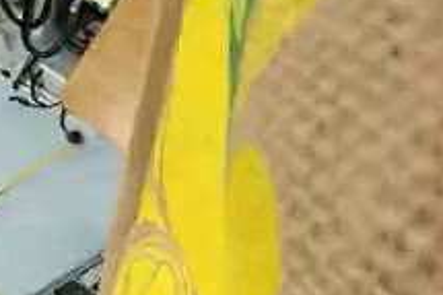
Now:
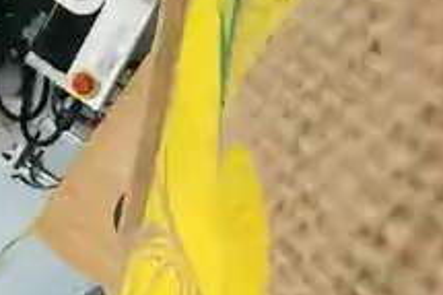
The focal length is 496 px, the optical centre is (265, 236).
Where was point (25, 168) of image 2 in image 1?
[25, 86]
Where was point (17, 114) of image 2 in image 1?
[20, 20]
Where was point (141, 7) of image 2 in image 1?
out of view
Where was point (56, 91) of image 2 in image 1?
out of view
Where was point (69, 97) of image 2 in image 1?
out of view
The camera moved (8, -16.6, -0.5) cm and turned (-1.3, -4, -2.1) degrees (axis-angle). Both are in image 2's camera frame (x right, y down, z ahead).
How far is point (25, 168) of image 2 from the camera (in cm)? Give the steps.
Same point in image 1: (25, 86)
Lens distortion: small
Without the rotation = (25, 86) rotated by (1.3, 4, 2.1) degrees = (71, 70)
Disparity in y = 70 - 168 = -98 px
Pixels from centre = 70 - 236 = -166 px
Depth = (focal length * move down - pixels from centre * move ahead) / disparity = (496 * (-16.6) - (-166) * (-0.5)) / (-98) = (-8233.6 - 83) / (-98) = -8316.6 / (-98) = 84.9 cm
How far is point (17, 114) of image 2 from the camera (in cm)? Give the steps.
Same point in image 1: (20, 20)
Lens distortion: small
Without the rotation = (20, 20) rotated by (1.3, 4, 2.1) degrees = (67, 5)
Disparity in y = 5 - 114 = -109 px
Pixels from centre = 5 - 236 = -231 px
Depth = (focal length * move down - pixels from centre * move ahead) / disparity = (496 * (-16.6) - (-231) * (-0.5)) / (-109) = (-8233.6 - 115.5) / (-109) = -8349.1 / (-109) = 76.6 cm
